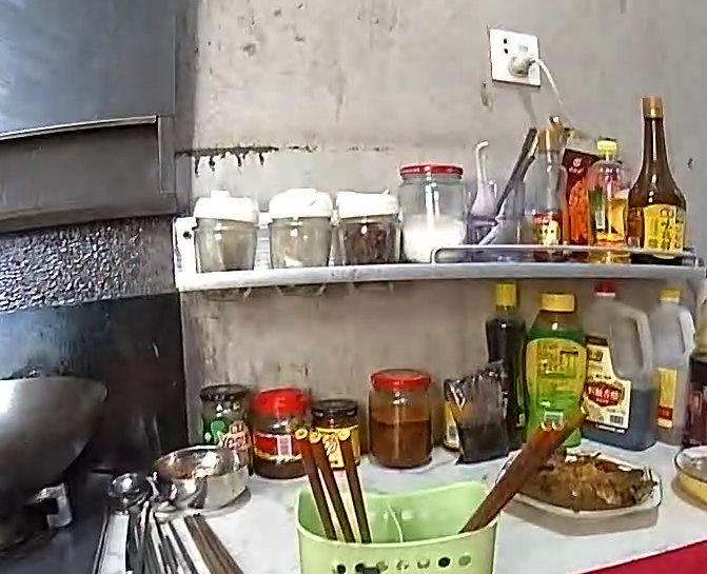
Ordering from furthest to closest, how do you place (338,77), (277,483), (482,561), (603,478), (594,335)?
(594,335) > (338,77) > (277,483) > (603,478) > (482,561)

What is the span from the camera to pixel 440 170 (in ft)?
2.827

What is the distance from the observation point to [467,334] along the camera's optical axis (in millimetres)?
1000

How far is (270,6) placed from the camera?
89.1 cm

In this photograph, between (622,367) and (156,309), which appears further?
(622,367)

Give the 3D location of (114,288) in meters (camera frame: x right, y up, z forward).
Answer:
(-0.328, 0.008, 0.860)

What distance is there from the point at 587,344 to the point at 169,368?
0.640m

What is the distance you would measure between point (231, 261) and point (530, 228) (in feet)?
1.394

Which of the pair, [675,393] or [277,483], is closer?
[277,483]

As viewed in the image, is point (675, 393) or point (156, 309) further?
point (675, 393)

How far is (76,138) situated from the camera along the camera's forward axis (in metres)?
0.803

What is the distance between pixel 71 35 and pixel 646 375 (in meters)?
0.974

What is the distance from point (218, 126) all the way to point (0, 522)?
1.931 feet

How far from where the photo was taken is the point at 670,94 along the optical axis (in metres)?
1.073

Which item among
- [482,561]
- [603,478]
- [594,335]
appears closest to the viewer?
[482,561]

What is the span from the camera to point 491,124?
0.988 meters

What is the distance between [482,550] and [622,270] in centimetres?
63.1

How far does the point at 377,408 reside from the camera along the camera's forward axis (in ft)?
2.963

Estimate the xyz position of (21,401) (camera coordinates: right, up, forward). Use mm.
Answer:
(-441, -135, 775)

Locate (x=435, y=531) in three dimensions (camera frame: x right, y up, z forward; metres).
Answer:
(0.065, -0.186, 0.473)

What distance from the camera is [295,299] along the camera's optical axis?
3.048 ft

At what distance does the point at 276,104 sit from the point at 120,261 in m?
0.309

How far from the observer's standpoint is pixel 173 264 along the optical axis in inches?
34.64
